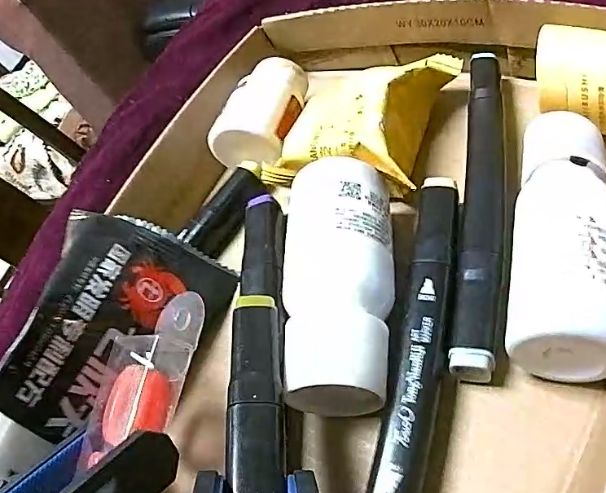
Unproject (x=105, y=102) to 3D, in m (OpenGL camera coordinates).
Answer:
(-0.512, 0.412, -1.251)

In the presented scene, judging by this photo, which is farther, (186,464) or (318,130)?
(318,130)

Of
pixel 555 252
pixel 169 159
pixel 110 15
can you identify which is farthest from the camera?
pixel 110 15

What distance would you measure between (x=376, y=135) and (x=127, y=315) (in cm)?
10.3

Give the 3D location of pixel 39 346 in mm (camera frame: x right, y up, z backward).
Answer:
(-86, -30, -146)

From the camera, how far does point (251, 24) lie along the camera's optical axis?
339mm

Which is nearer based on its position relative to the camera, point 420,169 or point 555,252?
point 555,252

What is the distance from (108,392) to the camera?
0.149 metres

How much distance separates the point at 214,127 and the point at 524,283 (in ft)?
0.484

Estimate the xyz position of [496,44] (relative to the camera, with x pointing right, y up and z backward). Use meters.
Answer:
(0.083, 0.091, -0.195)

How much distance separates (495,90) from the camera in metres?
0.183

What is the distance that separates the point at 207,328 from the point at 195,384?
0.021 m

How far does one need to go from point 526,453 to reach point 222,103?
8.13 inches

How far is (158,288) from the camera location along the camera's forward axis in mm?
164

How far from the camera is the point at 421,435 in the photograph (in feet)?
0.395

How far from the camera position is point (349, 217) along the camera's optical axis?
14.8cm

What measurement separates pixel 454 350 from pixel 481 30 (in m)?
0.144

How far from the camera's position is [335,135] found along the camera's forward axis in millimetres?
179

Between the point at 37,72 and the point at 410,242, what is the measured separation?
2.183 metres

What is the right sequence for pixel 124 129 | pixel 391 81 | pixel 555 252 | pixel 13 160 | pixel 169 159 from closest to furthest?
pixel 555 252 → pixel 391 81 → pixel 169 159 → pixel 124 129 → pixel 13 160

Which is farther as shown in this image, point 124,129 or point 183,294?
point 124,129

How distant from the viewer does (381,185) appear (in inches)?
6.40

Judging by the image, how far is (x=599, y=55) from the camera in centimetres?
14.0
